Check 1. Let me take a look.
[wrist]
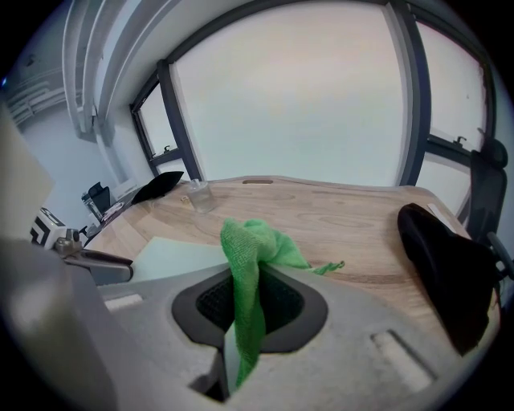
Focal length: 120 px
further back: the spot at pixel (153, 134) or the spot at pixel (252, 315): The spot at pixel (153, 134)
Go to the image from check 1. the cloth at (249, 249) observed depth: 3.3 inches
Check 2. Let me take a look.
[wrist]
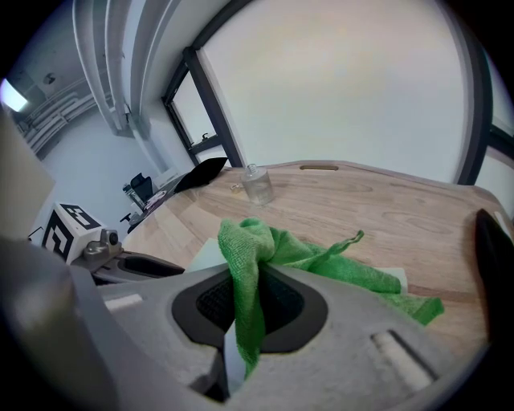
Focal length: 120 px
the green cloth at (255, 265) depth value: 3.3 inches
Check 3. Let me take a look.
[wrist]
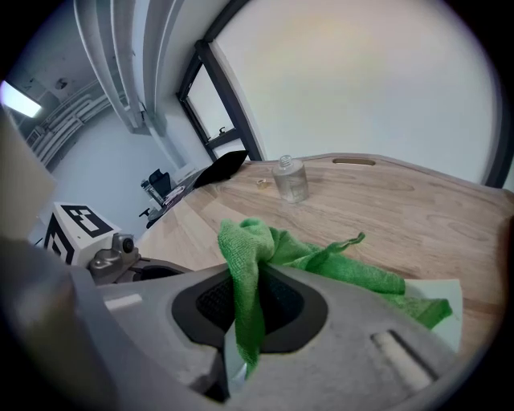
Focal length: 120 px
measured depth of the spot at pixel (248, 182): 16.7 inches
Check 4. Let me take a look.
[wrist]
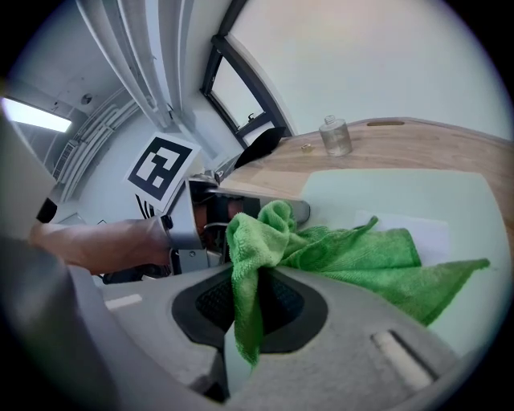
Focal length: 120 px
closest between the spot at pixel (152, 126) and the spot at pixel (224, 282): The spot at pixel (224, 282)
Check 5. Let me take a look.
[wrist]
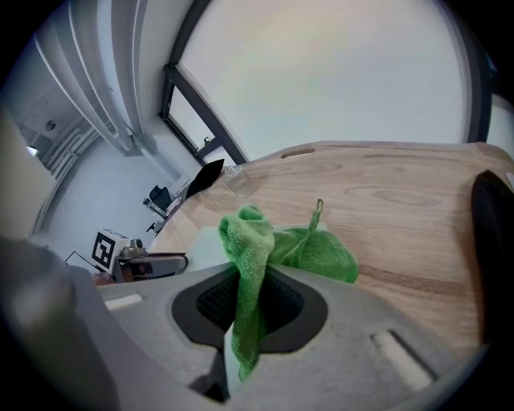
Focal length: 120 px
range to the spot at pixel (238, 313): 3.0 inches
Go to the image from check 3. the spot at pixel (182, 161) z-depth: 76.1 inches
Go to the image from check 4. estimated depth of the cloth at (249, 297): 3.1 inches
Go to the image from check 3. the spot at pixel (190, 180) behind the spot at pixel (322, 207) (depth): 33.2 inches
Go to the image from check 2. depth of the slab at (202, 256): 6.1 inches
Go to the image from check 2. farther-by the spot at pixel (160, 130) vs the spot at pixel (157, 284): 46.6 inches
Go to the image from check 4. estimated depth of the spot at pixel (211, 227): 4.3 inches
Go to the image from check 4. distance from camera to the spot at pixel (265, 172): 17.3 inches
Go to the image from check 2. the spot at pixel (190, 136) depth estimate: 57.3 inches
